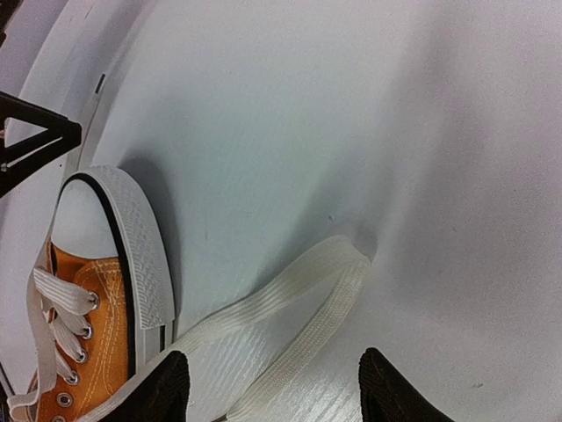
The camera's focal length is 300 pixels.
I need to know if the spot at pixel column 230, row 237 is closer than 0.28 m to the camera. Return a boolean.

True

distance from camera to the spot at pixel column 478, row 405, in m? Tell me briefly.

That's 0.087 m.

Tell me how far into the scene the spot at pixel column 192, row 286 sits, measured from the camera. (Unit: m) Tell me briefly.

Somewhere near 0.148 m.

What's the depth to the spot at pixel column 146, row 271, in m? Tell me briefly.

0.133 m, roughly.

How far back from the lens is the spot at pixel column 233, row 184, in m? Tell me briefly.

Roughly 0.146 m from the viewpoint.

